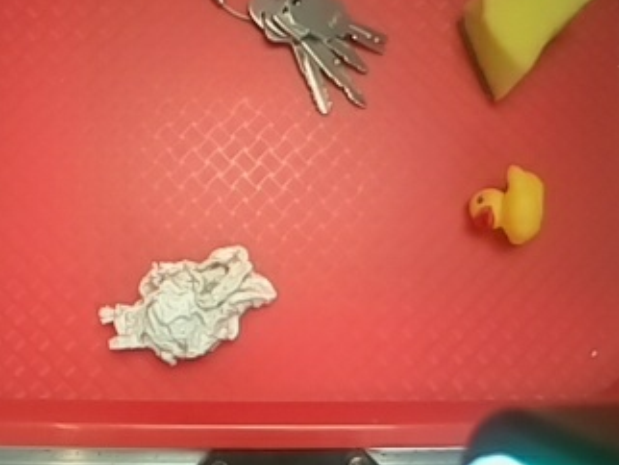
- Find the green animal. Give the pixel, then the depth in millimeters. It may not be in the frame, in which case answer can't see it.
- can't see it
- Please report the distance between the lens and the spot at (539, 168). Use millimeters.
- 316 mm or so.
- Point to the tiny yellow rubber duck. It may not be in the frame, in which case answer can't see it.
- (510, 206)
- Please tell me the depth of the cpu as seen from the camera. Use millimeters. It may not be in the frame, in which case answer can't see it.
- can't see it
